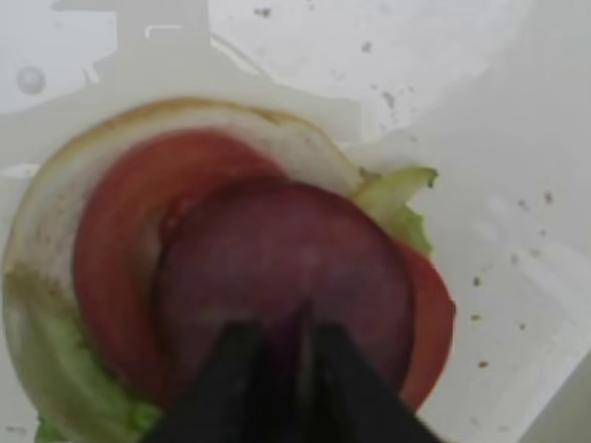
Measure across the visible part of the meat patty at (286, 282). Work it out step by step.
Physical size ~ 5.4 cm
Edge pixels: (156, 280), (411, 285)
Apparent size = sqrt((411 - 156)**2 + (285 - 280)**2) = 255 px
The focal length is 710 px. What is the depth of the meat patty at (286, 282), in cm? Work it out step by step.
Depth = focal length * physical size / apparent size = 710 * 5.4 / 255 = 15.0 cm
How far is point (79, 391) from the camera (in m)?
0.162
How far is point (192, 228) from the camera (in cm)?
14.6
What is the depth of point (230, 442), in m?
0.080
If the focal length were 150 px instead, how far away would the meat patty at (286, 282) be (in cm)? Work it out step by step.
Depth = focal length * physical size / apparent size = 150 * 5.4 / 255 = 3.2 cm
